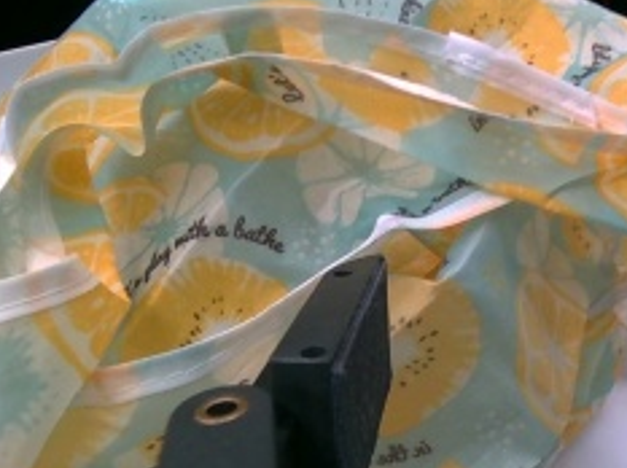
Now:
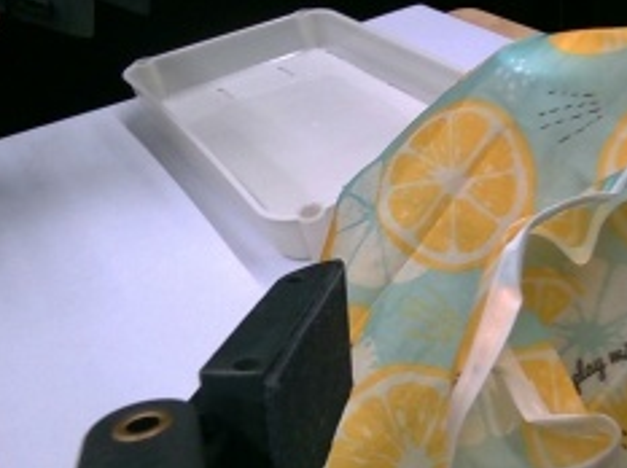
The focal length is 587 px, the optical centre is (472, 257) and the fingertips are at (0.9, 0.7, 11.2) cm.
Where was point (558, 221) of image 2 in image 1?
[113, 113]
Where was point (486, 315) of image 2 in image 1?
out of view
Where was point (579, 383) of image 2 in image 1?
[150, 272]
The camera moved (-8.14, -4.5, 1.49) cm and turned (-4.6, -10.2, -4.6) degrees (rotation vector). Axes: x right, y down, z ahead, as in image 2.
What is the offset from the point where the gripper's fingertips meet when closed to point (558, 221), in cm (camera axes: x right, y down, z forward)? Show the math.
Match in image 1: (113, 113)
Lens distortion: small
Without the rotation = (113, 113) rotated by (4.6, 10.2, 4.6) degrees = (250, 54)
Parallax in x = 250 - 558 = -308 px
Pixels from centre = 250 - 472 = -222 px
Depth = (focal length · move right - pixels from centre · move ahead) / parallax = (587 · (-8.14) - (-222) · 1.49) / (-308) = (-4778.18 - (-330.78)) / (-308) = -4447.4 / (-308) = 14.4 cm
Right of the camera = (x - centre x) · depth / focal length = (558 - 472) · 14.4 / 587 = 2.1 cm
Down from the camera = (y - centre y) · depth / focal length = (221 - 257) · 14.4 / 587 = -0.9 cm
Offset = (right, down, depth) - fingertips = (2.1, -0.9, 14.4) - (0.9, 0.7, 11.2) = (1.2, -1.6, 3.2) cm
Would closing now pinch that exact spot? no
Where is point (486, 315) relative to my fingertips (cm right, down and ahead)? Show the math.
Match in image 1: out of view, so can't triangulate
Estimated depth ≈ 12.6 cm
Right of the camera = (x - centre x) · depth / focal length = (486 - 472) · 12.6 / 587 = 0.3 cm
Down from the camera = (y - centre y) · depth / focal length = (315 - 257) · 12.6 / 587 = 1.2 cm
Offset = (right, down, depth) - fingertips = (0.3, 1.2, 12.6) - (0.9, 0.7, 11.2) = (-0.6, 0.5, 1.4) cm
Would closing now pinch that exact spot? maybe
